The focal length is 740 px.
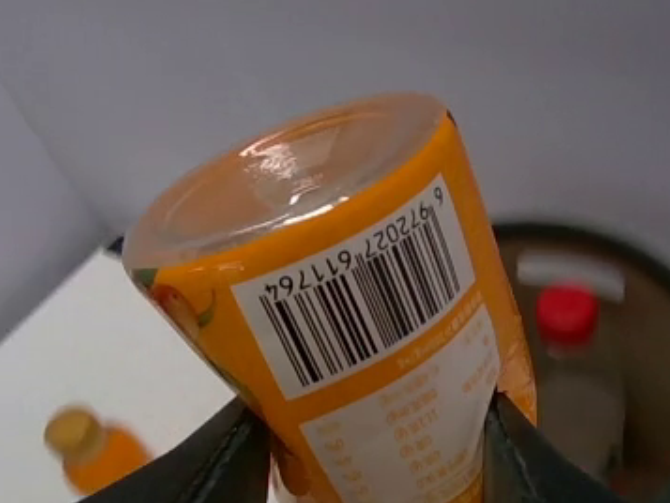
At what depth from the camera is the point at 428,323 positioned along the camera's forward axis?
0.122 meters

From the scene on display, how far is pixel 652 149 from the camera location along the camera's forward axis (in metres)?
0.394

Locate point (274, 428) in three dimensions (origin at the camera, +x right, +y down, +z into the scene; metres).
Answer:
(-0.011, 0.032, 0.130)

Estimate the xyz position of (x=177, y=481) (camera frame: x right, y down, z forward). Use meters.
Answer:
(-0.020, 0.030, 0.095)

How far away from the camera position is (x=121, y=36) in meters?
0.650

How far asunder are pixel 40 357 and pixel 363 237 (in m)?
0.795

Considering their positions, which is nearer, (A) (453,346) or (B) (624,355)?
(A) (453,346)

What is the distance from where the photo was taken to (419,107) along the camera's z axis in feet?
0.453

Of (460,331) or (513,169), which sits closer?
(460,331)

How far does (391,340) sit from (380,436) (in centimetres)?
1.9

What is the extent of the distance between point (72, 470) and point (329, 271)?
0.523 meters

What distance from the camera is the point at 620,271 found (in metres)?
0.371

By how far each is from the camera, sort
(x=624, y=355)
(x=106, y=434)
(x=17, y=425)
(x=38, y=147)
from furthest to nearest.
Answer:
(x=38, y=147), (x=17, y=425), (x=106, y=434), (x=624, y=355)

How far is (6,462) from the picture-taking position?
0.728 meters

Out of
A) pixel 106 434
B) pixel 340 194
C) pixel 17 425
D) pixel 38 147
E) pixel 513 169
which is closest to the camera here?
pixel 340 194

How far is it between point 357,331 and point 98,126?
2.385ft

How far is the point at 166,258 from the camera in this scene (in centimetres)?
12.1

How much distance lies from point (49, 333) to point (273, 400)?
795 mm

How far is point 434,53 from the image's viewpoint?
449mm

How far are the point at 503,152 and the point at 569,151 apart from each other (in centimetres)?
4.7

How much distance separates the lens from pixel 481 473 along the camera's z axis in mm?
138

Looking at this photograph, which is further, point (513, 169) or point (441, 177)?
point (513, 169)

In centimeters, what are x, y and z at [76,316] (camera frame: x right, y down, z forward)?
(-29.2, 7.5, 86.3)
